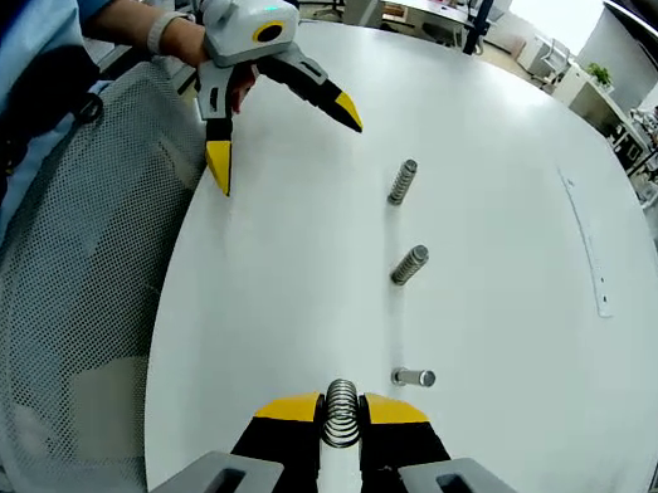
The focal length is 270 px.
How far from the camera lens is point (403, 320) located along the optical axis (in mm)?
227

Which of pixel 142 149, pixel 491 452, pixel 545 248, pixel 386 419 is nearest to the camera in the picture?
pixel 386 419

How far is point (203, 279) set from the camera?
0.755ft

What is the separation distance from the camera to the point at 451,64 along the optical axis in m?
0.49

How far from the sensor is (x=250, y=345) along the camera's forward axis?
20.9 centimetres

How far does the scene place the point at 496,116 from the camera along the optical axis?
40.2 centimetres

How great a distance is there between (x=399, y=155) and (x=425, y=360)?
0.24 m

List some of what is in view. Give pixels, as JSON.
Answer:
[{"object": "mesh chair", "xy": [72, 299]}]

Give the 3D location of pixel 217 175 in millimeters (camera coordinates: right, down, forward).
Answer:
(-93, -60, 204)

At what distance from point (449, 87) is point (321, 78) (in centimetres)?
33.8

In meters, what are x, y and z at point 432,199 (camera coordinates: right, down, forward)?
(0.118, -0.056, 0.288)

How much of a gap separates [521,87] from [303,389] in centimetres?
89.1

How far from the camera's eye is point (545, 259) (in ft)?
0.89

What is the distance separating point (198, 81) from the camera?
0.627ft

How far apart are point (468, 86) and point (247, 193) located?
0.52 meters

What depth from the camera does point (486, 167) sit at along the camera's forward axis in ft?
1.07

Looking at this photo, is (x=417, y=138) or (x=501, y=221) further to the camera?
(x=417, y=138)

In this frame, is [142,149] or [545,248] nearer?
[142,149]
